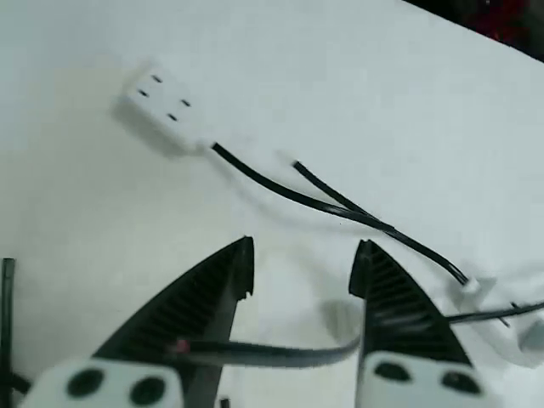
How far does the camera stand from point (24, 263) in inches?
8.27

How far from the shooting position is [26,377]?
200 millimetres

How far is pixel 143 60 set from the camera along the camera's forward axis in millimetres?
240

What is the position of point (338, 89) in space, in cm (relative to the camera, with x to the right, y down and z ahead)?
(3.9, -7.6, 25.5)

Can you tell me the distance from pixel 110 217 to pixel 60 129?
0.06 m

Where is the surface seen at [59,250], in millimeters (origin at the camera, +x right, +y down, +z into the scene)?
(-122, 26, 214)

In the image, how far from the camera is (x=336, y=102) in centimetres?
25.2

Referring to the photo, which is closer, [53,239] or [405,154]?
[53,239]

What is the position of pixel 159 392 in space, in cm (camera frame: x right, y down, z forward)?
(-2.2, 3.5, 7.1)

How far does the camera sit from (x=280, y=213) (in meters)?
0.23

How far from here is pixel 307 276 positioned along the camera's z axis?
0.23 metres

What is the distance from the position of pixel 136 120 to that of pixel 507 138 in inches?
9.66

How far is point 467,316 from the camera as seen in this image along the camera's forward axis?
0.23m

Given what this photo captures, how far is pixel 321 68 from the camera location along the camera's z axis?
0.839 feet

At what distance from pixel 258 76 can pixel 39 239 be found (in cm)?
16.1

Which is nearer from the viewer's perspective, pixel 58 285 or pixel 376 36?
pixel 58 285

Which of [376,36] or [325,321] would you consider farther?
[376,36]

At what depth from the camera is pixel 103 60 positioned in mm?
237

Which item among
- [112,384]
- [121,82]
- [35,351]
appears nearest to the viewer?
[112,384]

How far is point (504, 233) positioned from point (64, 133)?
280mm

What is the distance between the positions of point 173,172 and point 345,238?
11.2 cm

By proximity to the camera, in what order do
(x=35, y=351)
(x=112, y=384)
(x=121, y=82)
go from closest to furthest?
(x=112, y=384) < (x=35, y=351) < (x=121, y=82)

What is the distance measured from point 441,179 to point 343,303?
10.4 cm
